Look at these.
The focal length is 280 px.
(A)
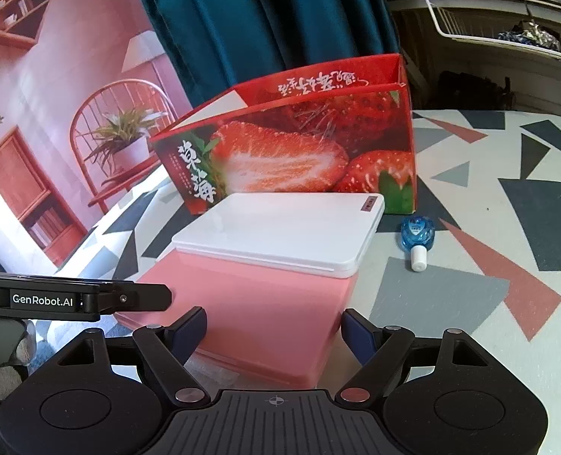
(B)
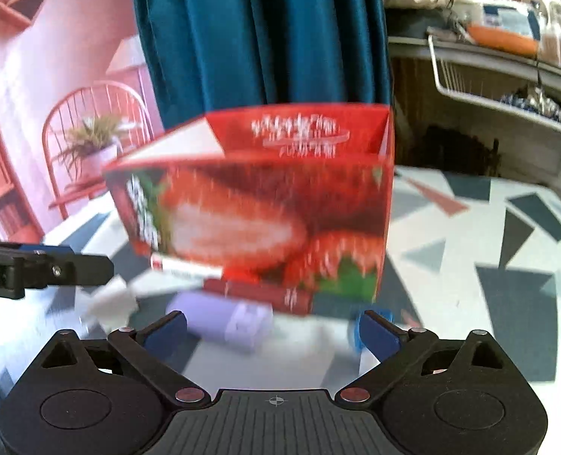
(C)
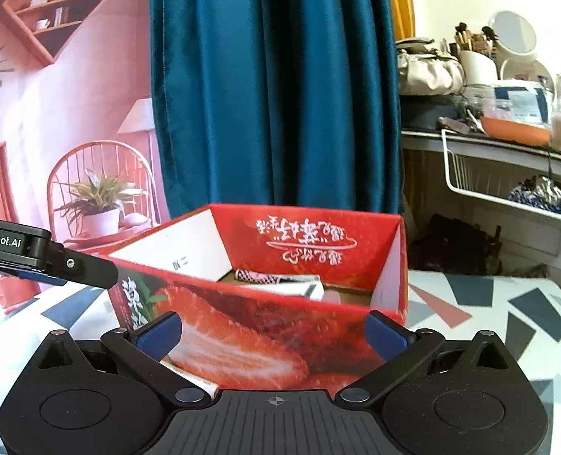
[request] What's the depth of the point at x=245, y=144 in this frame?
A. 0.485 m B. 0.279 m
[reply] A. 0.485 m
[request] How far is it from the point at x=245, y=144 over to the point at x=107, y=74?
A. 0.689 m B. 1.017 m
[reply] A. 0.689 m
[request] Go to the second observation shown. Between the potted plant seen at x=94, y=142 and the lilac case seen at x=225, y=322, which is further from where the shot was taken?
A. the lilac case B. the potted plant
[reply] B. the potted plant
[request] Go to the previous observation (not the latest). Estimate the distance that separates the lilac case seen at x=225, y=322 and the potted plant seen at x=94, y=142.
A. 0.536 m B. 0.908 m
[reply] B. 0.908 m
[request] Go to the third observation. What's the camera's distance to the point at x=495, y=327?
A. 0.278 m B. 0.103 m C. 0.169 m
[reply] A. 0.278 m
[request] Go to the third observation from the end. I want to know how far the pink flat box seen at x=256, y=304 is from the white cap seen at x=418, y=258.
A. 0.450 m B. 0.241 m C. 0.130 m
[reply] C. 0.130 m
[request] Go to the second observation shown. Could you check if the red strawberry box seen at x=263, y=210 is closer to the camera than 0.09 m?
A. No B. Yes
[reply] A. No
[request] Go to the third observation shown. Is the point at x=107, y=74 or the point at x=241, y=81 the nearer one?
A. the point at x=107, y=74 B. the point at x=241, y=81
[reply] B. the point at x=241, y=81
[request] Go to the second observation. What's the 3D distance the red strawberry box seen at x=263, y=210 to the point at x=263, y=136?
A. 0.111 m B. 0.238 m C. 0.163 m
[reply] B. 0.238 m
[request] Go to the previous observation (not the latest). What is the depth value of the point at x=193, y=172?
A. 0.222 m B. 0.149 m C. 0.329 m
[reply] A. 0.222 m
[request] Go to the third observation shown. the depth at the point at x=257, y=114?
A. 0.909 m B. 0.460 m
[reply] B. 0.460 m
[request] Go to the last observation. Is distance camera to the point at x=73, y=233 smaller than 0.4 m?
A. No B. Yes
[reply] A. No
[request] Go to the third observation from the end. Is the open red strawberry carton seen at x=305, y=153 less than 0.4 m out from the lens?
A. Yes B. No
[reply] A. Yes
